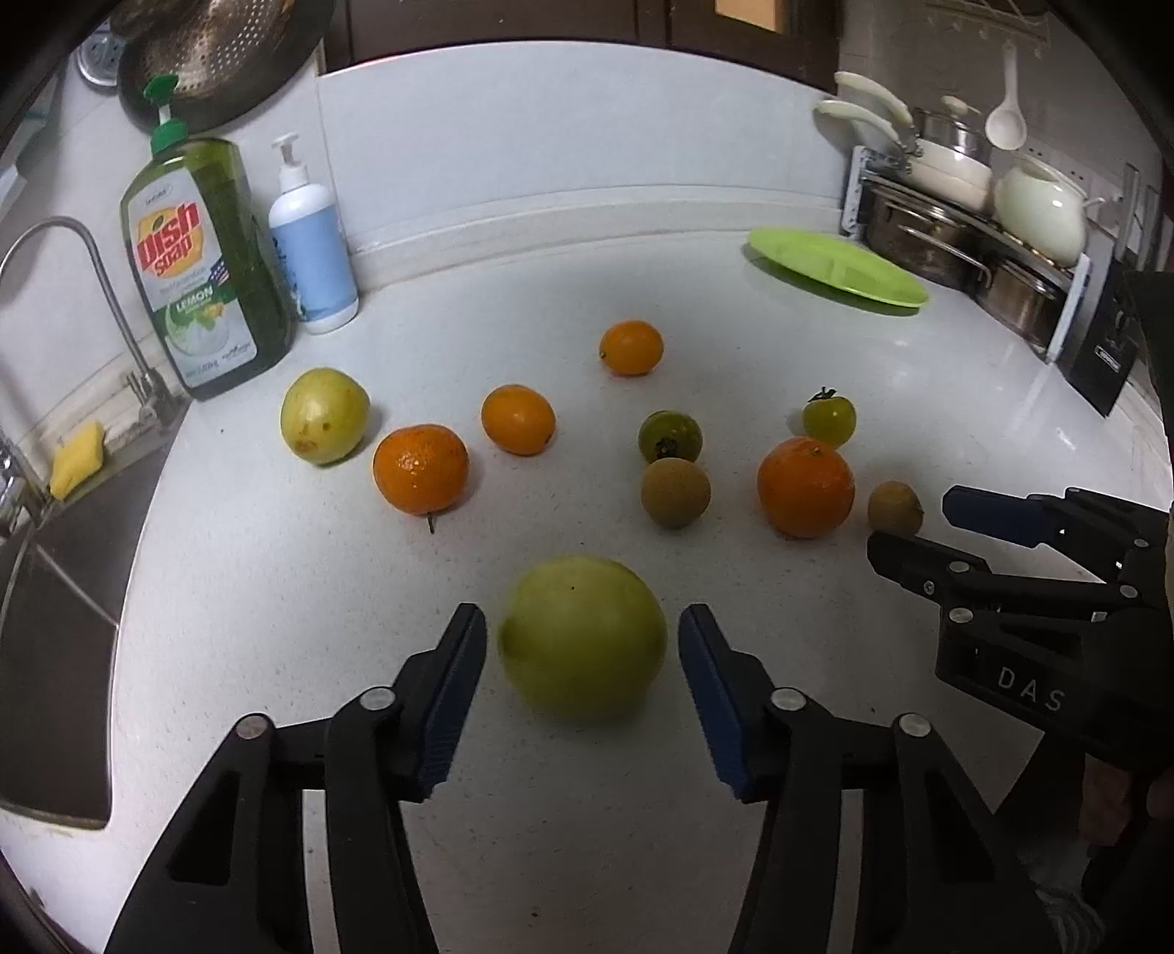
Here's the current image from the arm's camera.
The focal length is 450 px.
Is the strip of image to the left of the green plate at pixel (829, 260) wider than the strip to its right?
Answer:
Yes.
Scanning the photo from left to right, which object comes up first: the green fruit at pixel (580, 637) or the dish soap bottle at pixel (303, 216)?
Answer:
The dish soap bottle.
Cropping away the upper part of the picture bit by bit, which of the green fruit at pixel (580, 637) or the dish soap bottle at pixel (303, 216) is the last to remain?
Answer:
The green fruit.
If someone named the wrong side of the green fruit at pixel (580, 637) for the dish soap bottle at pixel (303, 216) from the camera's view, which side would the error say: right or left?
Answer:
Right.
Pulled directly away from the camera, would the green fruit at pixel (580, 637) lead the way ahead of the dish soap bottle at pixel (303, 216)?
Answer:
No.
